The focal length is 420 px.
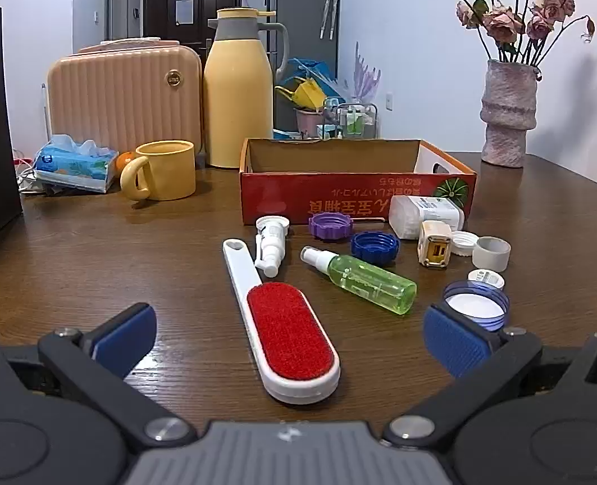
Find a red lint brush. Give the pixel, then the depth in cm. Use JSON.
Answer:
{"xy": [287, 331], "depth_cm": 30.9}

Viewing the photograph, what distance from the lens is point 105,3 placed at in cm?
300.9

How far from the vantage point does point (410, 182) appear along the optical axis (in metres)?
0.544

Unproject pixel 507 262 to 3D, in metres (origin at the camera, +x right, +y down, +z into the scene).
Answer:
(0.242, 0.027, 0.446)

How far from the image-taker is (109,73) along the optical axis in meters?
0.677

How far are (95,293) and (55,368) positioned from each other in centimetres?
35.5

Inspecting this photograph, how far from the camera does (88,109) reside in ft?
2.285

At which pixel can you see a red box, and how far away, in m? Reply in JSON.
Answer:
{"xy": [355, 188], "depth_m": 0.540}

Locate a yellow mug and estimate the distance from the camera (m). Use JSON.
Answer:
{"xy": [160, 170], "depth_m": 0.612}

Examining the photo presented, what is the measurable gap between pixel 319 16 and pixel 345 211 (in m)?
3.027

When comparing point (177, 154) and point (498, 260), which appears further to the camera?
point (177, 154)

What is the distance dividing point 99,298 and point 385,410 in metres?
0.289

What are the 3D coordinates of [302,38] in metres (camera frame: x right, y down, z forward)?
(0.040, -1.622, 3.079)

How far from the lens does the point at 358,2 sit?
249.1cm

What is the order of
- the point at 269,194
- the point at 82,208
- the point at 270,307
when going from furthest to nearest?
the point at 82,208 → the point at 269,194 → the point at 270,307

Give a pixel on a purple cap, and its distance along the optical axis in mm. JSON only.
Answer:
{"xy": [331, 225], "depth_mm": 528}

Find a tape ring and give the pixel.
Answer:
(490, 252)

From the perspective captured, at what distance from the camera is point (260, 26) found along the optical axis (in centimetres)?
74.6

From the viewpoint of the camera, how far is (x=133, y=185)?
23.06 inches

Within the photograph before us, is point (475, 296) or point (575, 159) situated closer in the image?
point (475, 296)

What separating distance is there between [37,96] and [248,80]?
8.488 feet

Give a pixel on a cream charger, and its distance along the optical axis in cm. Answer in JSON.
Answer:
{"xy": [434, 244], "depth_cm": 44.7}

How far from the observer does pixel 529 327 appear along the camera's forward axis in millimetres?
350
